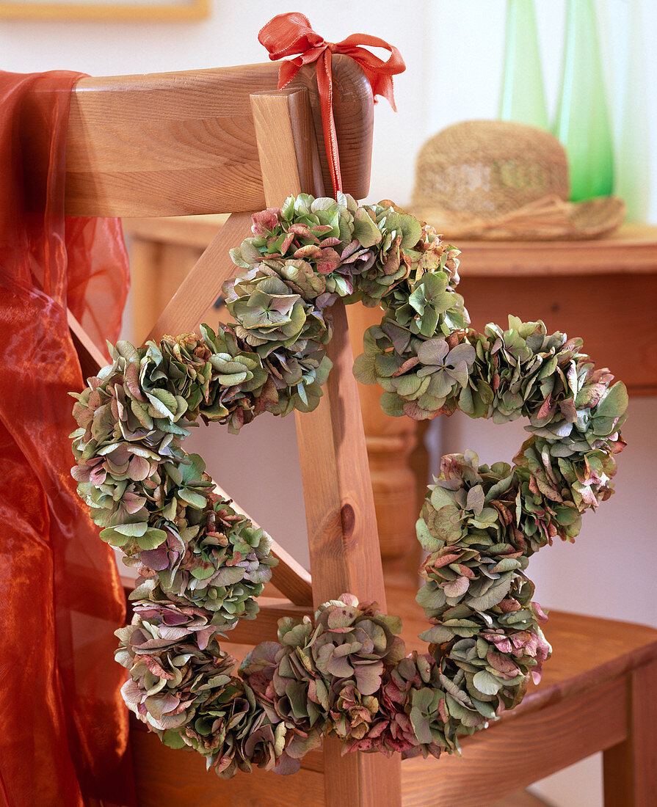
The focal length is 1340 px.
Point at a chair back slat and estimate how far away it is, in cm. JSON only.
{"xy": [197, 140], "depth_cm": 93.6}
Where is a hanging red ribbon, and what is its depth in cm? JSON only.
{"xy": [321, 53], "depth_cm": 90.5}
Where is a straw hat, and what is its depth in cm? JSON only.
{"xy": [503, 186], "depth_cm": 162.5}
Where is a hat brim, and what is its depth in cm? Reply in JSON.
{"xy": [531, 225], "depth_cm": 159.3}
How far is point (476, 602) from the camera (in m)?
0.940
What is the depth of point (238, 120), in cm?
92.6
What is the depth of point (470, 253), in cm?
150.1
